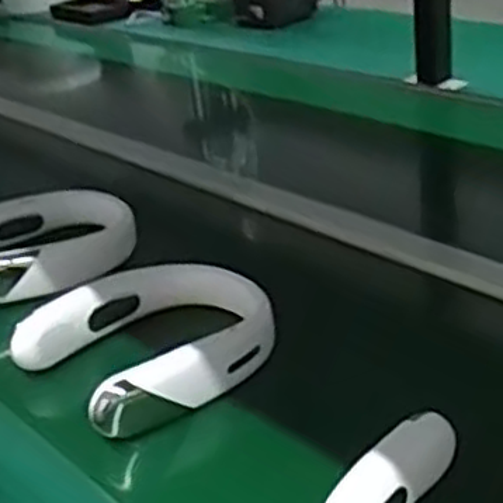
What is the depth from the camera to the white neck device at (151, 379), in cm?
78.2
